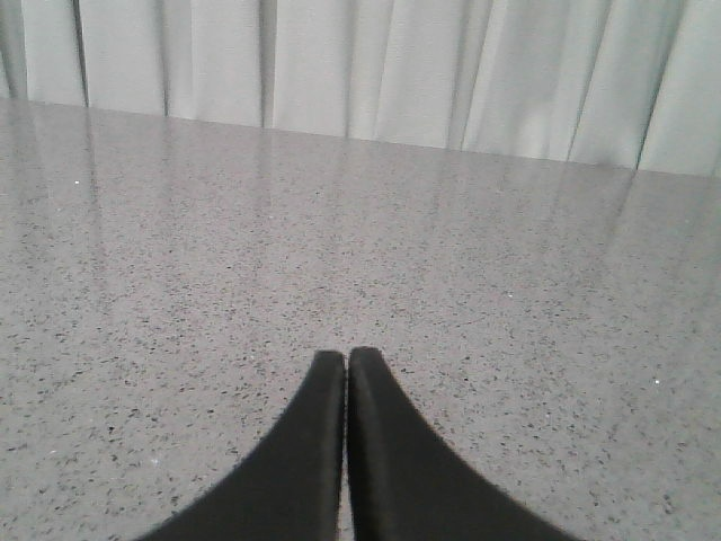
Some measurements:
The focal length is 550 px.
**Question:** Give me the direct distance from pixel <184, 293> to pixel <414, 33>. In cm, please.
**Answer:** Somewhere around 47.4 centimeters.

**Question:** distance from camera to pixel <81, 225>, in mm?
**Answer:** 421 millimeters.

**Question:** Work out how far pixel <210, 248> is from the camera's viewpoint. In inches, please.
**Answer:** It's 15.9 inches away.

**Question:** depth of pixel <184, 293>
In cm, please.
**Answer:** Pixel <184, 293> sits about 34.4 centimeters away.

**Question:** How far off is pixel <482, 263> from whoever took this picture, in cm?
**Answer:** I'd say 42.5 centimeters.

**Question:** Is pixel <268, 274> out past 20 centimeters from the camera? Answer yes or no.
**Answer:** Yes

